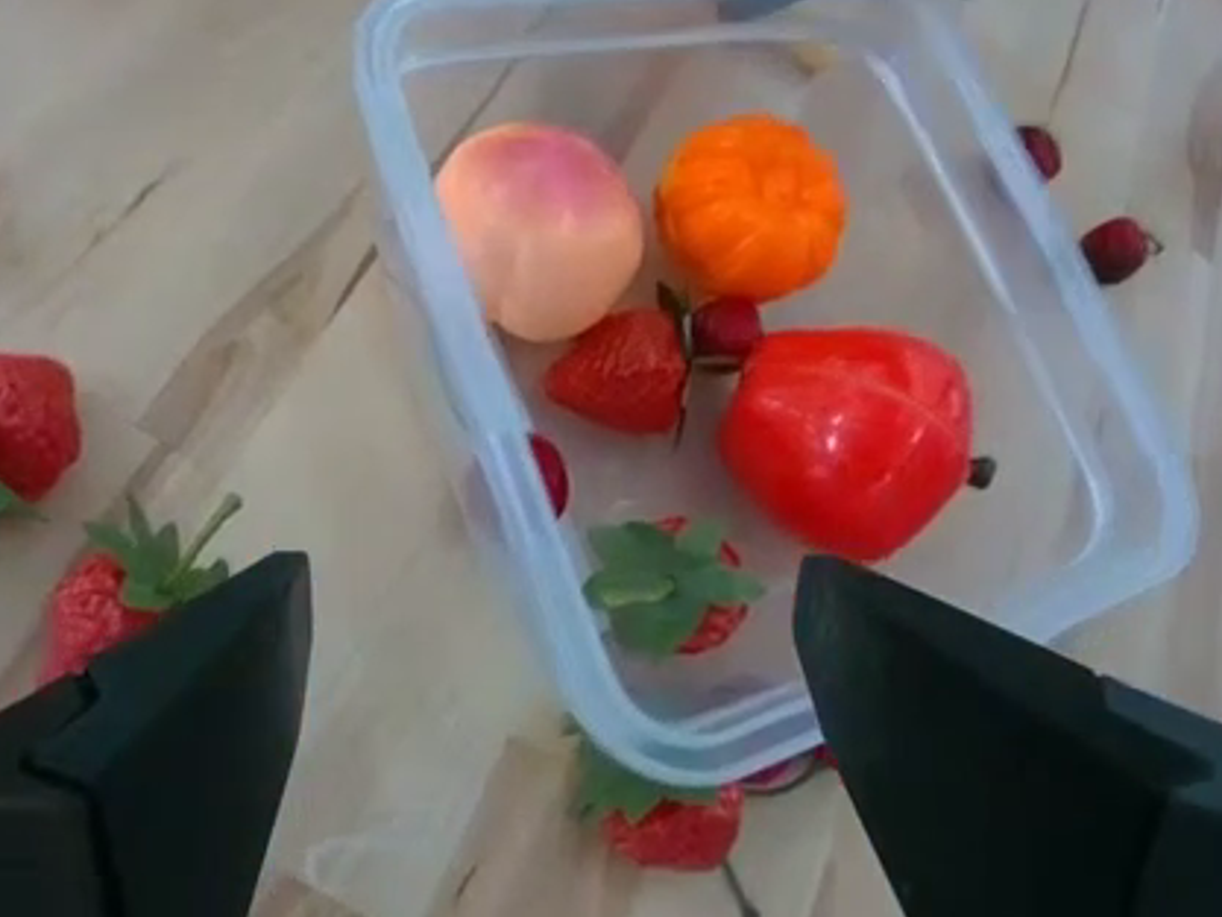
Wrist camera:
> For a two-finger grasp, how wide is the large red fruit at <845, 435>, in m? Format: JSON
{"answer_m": 0.056}
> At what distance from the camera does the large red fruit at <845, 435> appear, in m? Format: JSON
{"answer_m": 0.223}
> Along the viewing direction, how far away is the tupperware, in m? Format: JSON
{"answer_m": 0.238}
